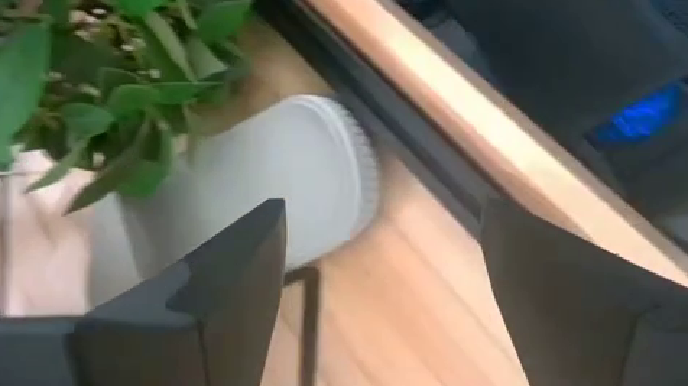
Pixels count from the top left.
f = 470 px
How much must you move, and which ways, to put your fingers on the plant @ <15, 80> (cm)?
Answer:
left by 13.8 centimeters, then up by 1.2 centimeters, then forward by 7.9 centimeters
